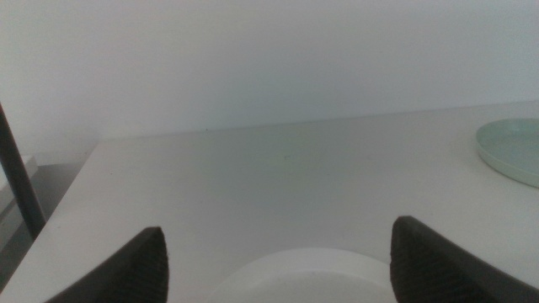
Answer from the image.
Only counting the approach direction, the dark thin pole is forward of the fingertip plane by 27.8cm.
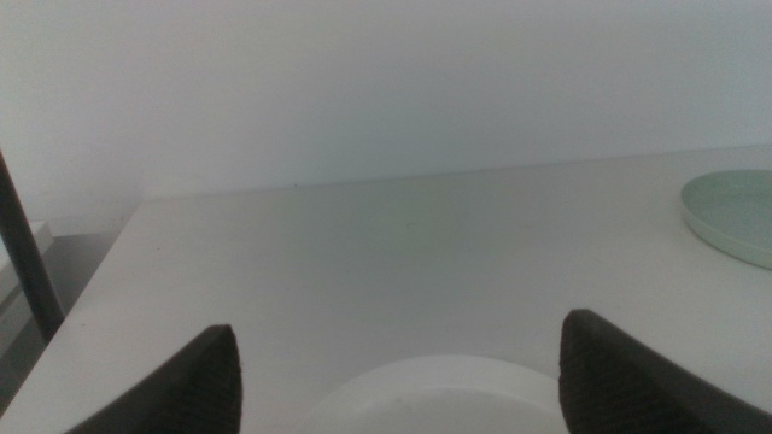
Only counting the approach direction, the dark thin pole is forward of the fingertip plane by 27.2cm.
